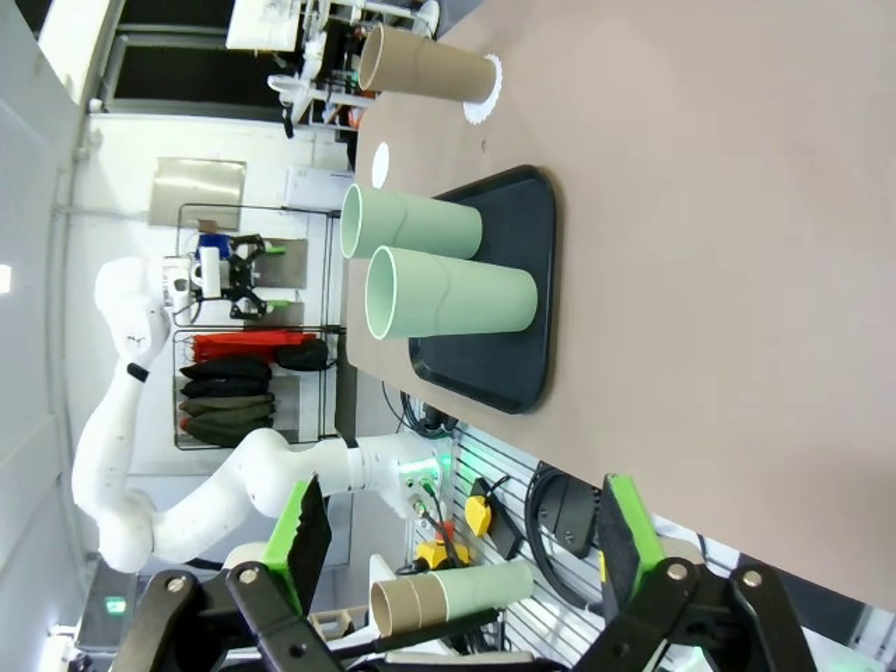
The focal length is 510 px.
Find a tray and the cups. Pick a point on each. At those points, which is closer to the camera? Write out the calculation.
Tray: pixel (538, 231), depth ~ 50.7 cm
Cups: pixel (450, 293), depth ~ 45.7 cm
Compare the depths: 45.7 < 50.7
Closer: cups
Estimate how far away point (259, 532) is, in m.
3.790
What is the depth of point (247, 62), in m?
3.855
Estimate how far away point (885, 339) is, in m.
0.210
